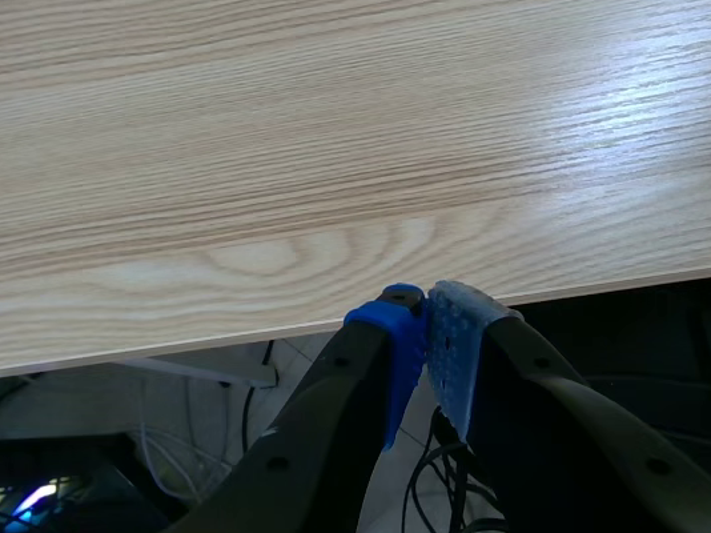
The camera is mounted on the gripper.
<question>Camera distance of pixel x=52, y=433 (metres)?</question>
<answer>0.979 m.</answer>
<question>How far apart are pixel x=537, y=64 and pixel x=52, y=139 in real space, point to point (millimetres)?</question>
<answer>205 mm.</answer>
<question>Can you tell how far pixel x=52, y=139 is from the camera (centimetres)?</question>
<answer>23.2 cm.</answer>
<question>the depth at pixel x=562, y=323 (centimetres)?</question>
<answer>38.9 cm.</answer>
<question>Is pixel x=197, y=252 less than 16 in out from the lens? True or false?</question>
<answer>True.</answer>
